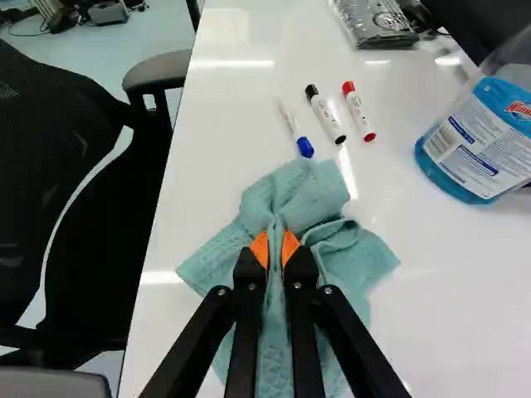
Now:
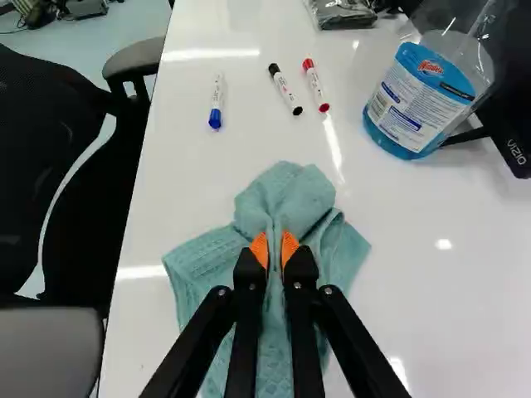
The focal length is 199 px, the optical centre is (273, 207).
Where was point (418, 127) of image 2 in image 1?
[494, 172]
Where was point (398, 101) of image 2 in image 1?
[472, 141]
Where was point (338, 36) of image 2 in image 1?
[376, 57]
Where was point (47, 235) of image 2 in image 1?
[52, 255]
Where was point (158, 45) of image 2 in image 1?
[183, 58]
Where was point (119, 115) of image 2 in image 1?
[137, 128]
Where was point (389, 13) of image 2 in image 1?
[430, 35]
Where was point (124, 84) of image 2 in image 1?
[144, 96]
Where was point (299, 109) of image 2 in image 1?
[343, 137]
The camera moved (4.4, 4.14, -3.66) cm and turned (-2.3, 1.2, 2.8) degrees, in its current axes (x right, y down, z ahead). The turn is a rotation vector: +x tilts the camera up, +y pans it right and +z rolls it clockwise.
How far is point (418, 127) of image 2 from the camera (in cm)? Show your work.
Same point in image 1: (494, 172)
Lens distortion: too large to triangulate
Depth ≈ 23.2 cm
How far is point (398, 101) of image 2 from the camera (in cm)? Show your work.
Same point in image 1: (472, 141)
Lens distortion: small
Without the rotation = (472, 141) rotated by (2.3, -1.2, -2.8) degrees = (463, 124)
Disparity in x = 463 - 398 = 65 px
Pixels from centre = 463 - 273 = 190 px
Depth = (focal length * move right - pixels from centre * move ahead) / disparity = (199 * 4.4 - 190 * (-3.66)) / 65 = (875.6 - (-695.4)) / 65 = 1571 / 65 = 24.2 cm
